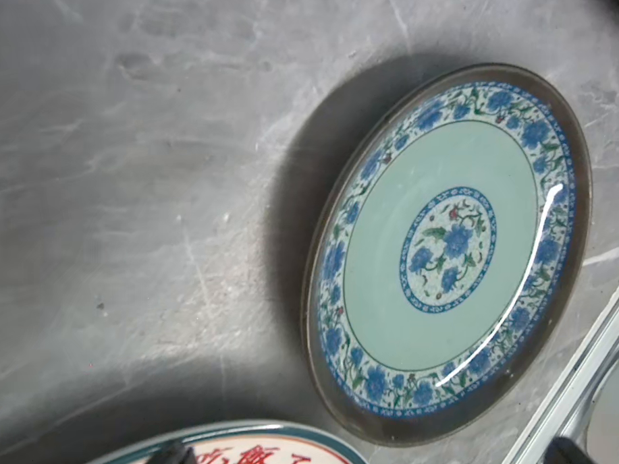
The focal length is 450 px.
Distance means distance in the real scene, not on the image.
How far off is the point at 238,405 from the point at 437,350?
9.1 cm

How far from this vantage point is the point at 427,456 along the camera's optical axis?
0.233 m

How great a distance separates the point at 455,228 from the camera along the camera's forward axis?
189 mm

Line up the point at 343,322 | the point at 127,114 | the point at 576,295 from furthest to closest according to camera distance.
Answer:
the point at 576,295 → the point at 343,322 → the point at 127,114

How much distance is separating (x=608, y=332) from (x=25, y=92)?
327 mm

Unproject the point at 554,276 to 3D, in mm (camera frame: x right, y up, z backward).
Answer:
(124, -21, -216)

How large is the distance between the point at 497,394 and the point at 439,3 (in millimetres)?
169

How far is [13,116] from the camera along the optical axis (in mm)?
118

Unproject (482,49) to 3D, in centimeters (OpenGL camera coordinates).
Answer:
(6.9, 6.8, -17.0)

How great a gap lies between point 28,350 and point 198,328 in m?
0.044

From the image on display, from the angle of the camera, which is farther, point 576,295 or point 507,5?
point 576,295

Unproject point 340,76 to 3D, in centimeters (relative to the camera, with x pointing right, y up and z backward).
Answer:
(1.1, 4.9, -14.9)

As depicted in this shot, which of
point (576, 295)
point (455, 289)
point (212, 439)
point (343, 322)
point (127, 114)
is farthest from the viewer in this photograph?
point (576, 295)

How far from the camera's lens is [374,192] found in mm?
164

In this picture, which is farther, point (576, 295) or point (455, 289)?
point (576, 295)

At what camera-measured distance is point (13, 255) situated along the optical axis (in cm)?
12.8

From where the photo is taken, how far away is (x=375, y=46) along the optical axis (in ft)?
0.495

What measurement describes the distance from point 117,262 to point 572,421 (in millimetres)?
301

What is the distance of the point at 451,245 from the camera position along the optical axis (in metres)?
0.191

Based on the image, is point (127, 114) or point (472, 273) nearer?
point (127, 114)

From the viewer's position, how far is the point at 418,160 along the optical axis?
16.9 centimetres

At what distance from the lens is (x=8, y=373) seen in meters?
0.137

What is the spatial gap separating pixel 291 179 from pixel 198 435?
78 mm
